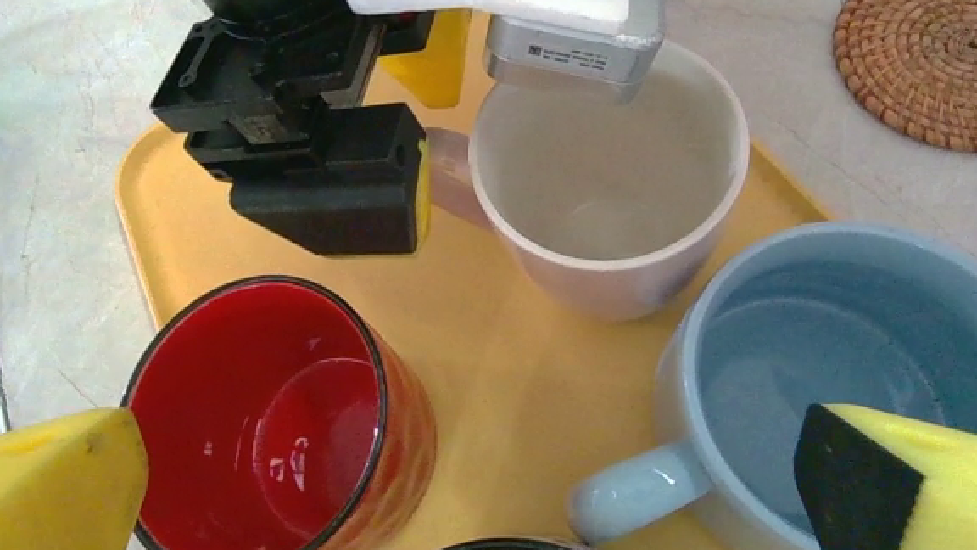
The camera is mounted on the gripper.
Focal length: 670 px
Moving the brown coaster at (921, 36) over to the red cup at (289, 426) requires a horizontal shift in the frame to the left.
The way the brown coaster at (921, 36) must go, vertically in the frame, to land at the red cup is down.
